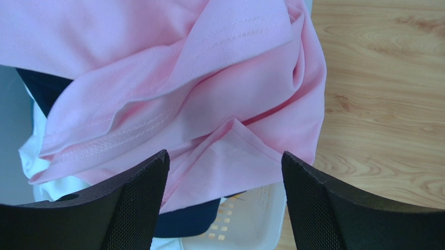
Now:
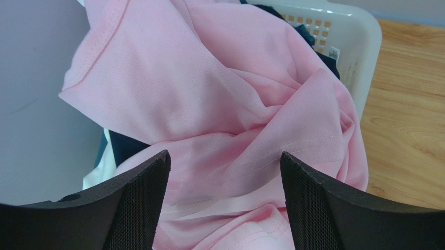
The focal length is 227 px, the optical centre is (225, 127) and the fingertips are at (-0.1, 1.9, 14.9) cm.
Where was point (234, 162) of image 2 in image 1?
[176, 65]
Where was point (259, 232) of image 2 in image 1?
[227, 151]
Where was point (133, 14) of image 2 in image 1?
out of view
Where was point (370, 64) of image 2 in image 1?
out of view
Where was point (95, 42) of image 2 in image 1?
out of view
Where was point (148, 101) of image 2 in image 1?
[47, 15]
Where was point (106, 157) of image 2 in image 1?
[36, 118]
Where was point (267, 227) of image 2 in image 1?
[233, 143]
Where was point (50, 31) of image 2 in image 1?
out of view
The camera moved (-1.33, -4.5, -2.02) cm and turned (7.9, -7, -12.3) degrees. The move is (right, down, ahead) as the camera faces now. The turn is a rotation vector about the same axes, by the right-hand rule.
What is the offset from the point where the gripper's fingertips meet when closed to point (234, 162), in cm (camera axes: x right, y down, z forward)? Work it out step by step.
Same point in image 1: (176, 65)
Lens distortion: small
With the camera's turn undone = (176, 65) rotated by (-7.9, 7, 12.3) degrees = (216, 92)
Parallax in y = 92 - 162 = -70 px
Pixels from centre = 92 - 127 = -35 px
Depth = (focal length * move down - pixels from centre * move ahead) / parallax = (227 * (-4.5) - (-35) * (-2.02)) / (-70) = (-1021.5 - 70.7) / (-70) = -1092.2 / (-70) = 15.6 cm
Right of the camera = (x - centre x) * depth / focal length = (234 - 225) * 15.6 / 227 = 0.6 cm
Down from the camera = (y - centre y) * depth / focal length = (162 - 127) * 15.6 / 227 = 2.4 cm
Offset = (right, down, depth) - fingertips = (0.6, 2.4, 15.6) - (-0.1, 1.9, 14.9) = (0.7, 0.5, 0.7) cm
Is that point where the fingertips would close? yes
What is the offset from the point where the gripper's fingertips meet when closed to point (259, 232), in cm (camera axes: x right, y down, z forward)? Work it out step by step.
Same point in image 1: (227, 151)
Lens distortion: small
With the camera's turn undone = (227, 151) rotated by (-7.9, 7, 12.3) degrees = (246, 186)
Parallax in y = 186 - 232 = -46 px
Pixels from centre = 186 - 127 = 59 px
Depth = (focal length * move down - pixels from centre * move ahead) / parallax = (227 * (-4.5) - 59 * (-2.02)) / (-46) = (-1021.5 - (-119.18)) / (-46) = -902.32 / (-46) = 19.6 cm
Right of the camera = (x - centre x) * depth / focal length = (259 - 225) * 19.6 / 227 = 2.9 cm
Down from the camera = (y - centre y) * depth / focal length = (232 - 127) * 19.6 / 227 = 9.1 cm
Offset = (right, down, depth) - fingertips = (2.9, 9.1, 19.6) - (-0.1, 1.9, 14.9) = (3.0, 7.2, 4.7) cm
Is that point where the fingertips would close? no
